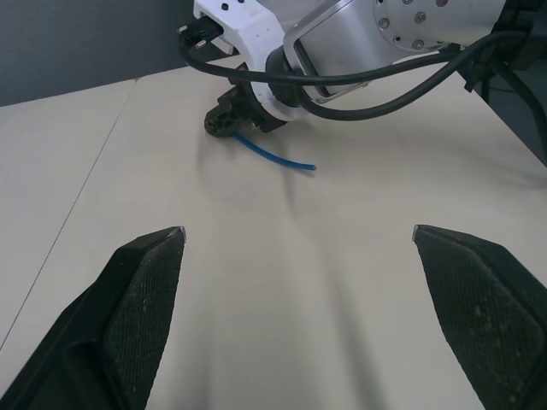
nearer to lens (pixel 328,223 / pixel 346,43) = pixel 346,43
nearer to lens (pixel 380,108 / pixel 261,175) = pixel 380,108
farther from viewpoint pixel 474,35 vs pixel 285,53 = pixel 285,53
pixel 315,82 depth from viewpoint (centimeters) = 20
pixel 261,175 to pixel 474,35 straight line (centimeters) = 18
